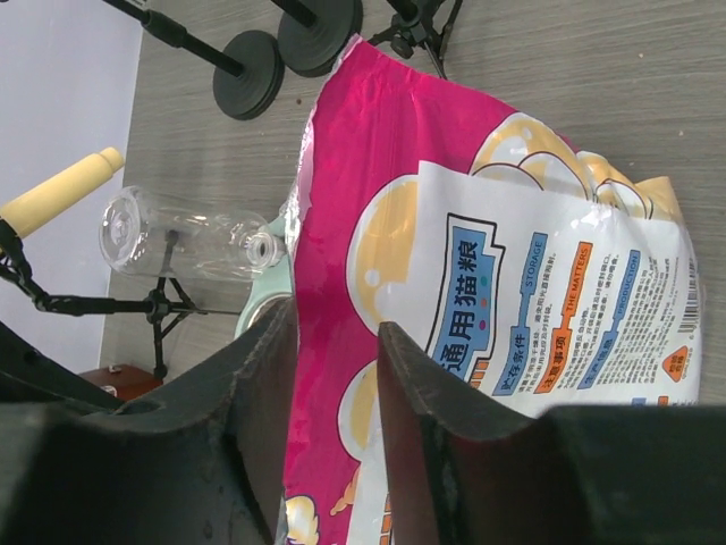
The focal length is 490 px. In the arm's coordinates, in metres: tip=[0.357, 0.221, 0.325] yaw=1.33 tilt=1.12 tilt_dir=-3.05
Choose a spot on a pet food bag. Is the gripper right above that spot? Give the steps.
Pet food bag: pixel (484, 239)
Where the gripper would land: (346, 330)
Error right in the image: about 0.032 m
Error up in the image: about 0.035 m
Image right, in the arm's axes = (cos(yaw), sin(yaw)) = (cos(1.33), sin(1.33)) = (0.238, 0.971)
Image up, in the arm's axes = (-sin(yaw), cos(yaw)) = (-0.971, 0.238)
Move = error right * image right + error up * image up = 0.032 * (0.238, 0.971) + 0.035 * (-0.971, 0.238) = (-0.026, 0.039) m
Goal = tip + move = (0.357, 0.221) + (-0.026, 0.039) = (0.331, 0.260) m
Distance to move = sqrt((-0.026)^2 + 0.039^2) = 0.047 m
Lined up (within 0.02 m)? 0.047 >= 0.02, so no
